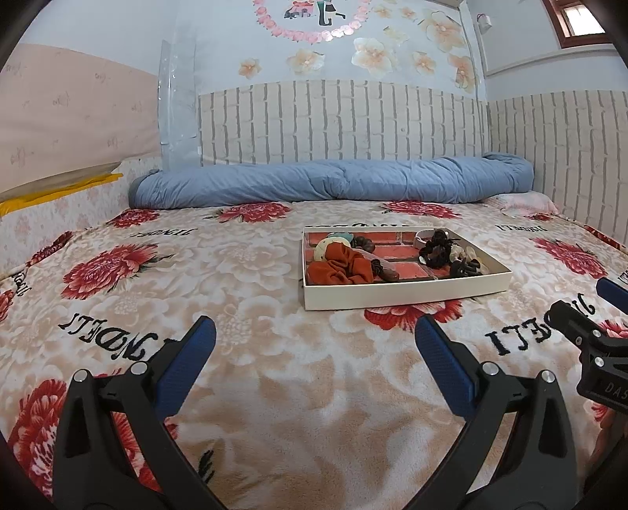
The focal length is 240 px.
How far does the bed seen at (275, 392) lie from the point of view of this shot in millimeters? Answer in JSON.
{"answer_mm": 176}

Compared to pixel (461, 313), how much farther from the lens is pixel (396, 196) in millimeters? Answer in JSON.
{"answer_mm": 628}

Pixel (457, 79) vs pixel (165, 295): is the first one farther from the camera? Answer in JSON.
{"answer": true}

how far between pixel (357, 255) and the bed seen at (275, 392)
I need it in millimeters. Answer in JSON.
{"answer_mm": 220}

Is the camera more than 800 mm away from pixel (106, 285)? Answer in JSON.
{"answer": false}

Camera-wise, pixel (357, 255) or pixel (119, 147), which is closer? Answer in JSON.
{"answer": "pixel (357, 255)"}

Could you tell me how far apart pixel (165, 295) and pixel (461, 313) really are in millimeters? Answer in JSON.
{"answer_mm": 411}

